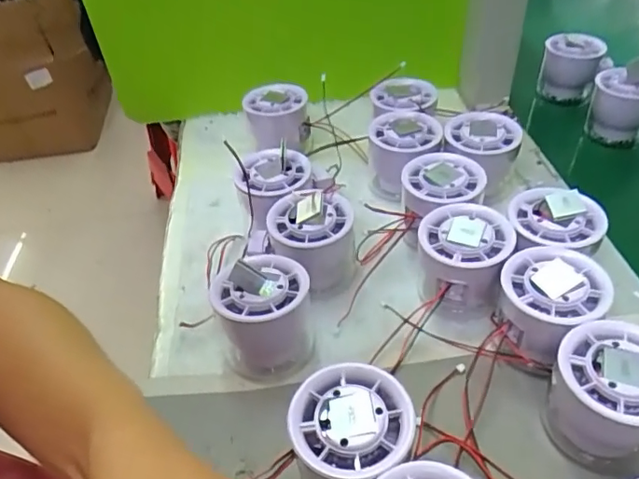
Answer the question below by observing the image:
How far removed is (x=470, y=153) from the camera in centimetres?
41.2

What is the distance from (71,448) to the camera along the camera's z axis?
8.27 inches

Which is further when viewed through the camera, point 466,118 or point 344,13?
point 466,118

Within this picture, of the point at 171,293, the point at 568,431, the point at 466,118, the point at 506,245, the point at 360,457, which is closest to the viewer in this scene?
the point at 360,457

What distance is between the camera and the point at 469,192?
1.216 ft

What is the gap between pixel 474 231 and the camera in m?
0.339

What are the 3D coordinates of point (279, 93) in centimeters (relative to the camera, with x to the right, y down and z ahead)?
(-3.6, -13.1, 49.0)

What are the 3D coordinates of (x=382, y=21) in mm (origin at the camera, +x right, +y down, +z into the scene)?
(31, -107, 271)

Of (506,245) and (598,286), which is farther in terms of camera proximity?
(506,245)

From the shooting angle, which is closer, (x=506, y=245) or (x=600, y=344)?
(x=600, y=344)

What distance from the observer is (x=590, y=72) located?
0.546 metres

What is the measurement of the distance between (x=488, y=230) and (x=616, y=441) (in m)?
0.134

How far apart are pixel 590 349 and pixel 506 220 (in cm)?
9.9

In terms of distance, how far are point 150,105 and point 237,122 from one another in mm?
102

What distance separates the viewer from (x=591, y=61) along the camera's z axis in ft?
1.762

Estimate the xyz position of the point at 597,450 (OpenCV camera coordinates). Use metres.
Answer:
(0.142, 0.108, 0.276)

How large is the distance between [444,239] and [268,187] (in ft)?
0.435

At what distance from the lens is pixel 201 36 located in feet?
1.525

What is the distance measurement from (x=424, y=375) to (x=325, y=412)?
0.091 m

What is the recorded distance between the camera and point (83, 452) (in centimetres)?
20.4

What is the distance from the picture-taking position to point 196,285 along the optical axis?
0.405 meters

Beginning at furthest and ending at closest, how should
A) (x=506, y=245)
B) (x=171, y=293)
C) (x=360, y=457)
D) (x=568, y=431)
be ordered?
1. (x=171, y=293)
2. (x=506, y=245)
3. (x=568, y=431)
4. (x=360, y=457)

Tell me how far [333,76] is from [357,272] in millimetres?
169
